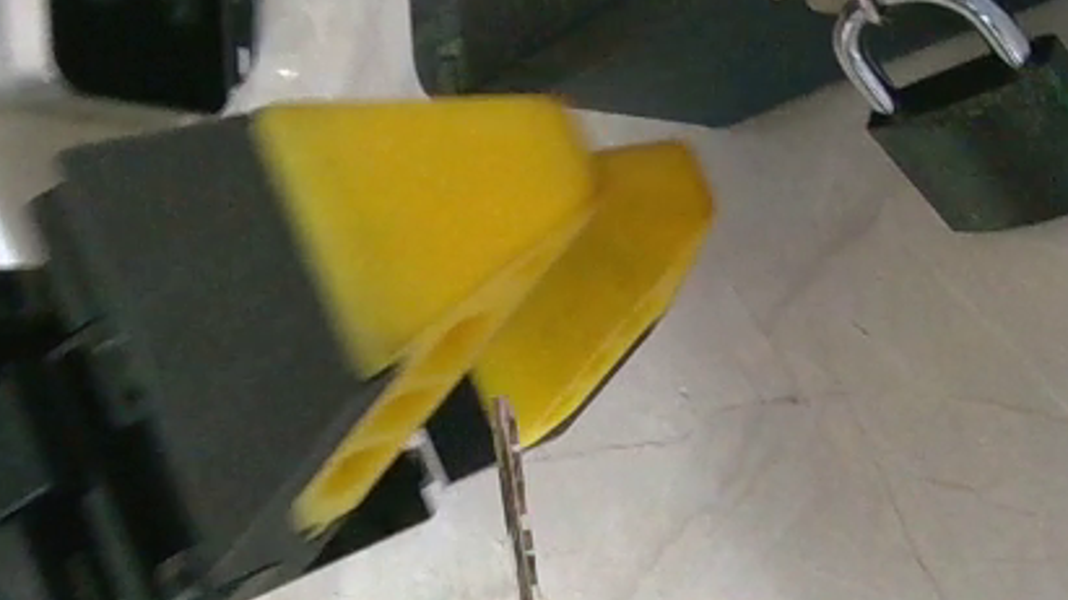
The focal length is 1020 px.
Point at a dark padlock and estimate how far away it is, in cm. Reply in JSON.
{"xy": [1009, 141], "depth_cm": 15.6}
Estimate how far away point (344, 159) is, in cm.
11.8
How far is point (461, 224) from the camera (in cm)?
12.1
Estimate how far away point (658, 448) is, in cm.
25.9
